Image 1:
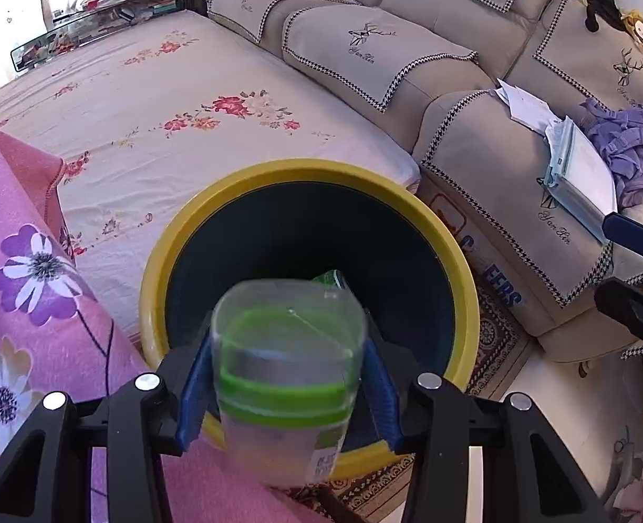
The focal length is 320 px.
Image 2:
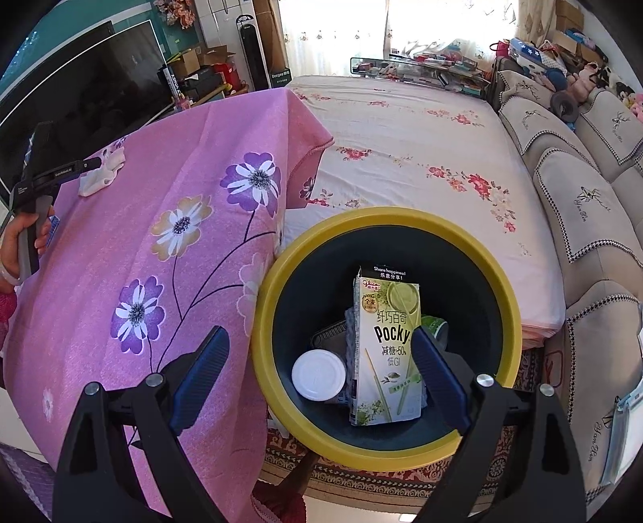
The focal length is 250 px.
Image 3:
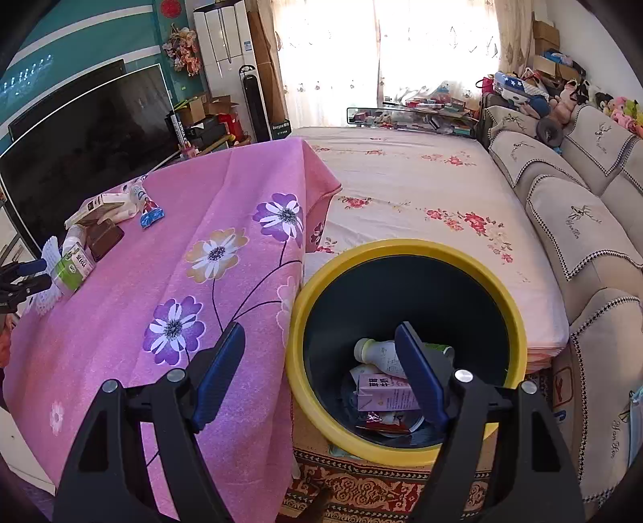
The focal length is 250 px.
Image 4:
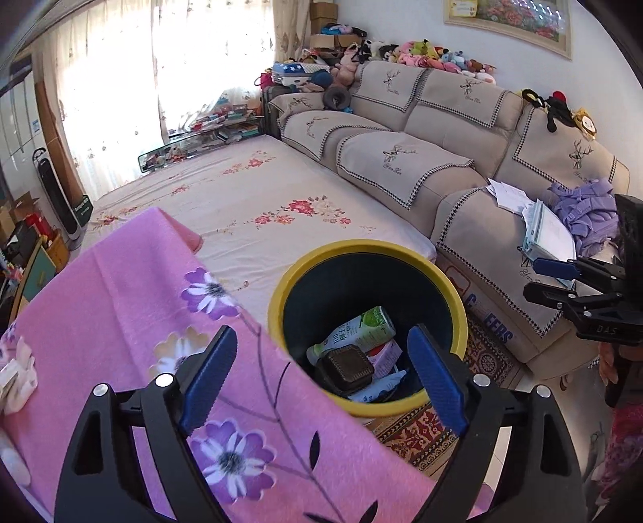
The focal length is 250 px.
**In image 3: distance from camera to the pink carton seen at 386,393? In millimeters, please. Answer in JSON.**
{"answer_mm": 281}

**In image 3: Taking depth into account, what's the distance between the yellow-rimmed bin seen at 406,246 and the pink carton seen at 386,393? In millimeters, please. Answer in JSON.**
{"answer_mm": 189}

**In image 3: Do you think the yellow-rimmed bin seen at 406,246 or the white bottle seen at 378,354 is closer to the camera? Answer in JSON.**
{"answer": "yellow-rimmed bin"}

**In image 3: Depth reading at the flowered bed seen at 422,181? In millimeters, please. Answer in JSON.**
{"answer_mm": 1243}

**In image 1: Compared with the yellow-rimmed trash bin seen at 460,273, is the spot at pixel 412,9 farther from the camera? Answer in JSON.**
{"answer": true}

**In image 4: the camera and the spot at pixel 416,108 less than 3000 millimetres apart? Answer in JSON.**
{"answer": true}

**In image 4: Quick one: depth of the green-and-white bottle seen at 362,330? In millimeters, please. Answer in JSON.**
{"answer_mm": 364}

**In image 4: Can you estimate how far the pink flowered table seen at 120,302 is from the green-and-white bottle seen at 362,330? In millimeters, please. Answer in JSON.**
{"answer_mm": 329}

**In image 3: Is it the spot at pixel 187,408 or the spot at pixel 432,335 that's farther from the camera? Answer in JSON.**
{"answer": "spot at pixel 432,335"}

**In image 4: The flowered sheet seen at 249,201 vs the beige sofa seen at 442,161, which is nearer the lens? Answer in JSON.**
{"answer": "beige sofa"}

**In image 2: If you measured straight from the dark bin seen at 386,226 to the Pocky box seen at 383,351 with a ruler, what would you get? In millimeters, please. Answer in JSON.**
{"answer_mm": 124}

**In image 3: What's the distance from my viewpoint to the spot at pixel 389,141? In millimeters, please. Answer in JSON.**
{"answer_mm": 1690}

